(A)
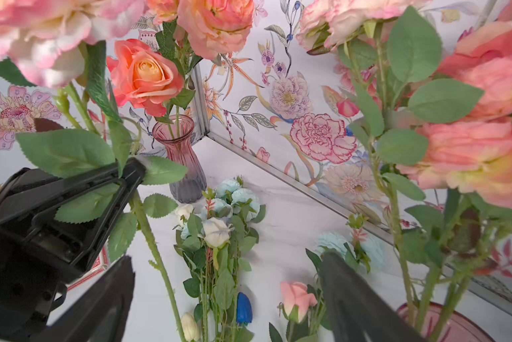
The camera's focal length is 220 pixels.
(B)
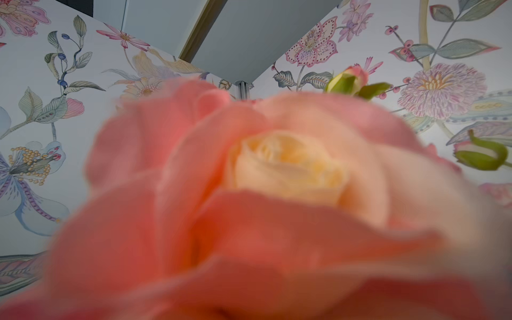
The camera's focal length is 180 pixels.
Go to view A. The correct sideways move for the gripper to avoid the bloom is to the right.
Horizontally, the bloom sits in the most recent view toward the right.
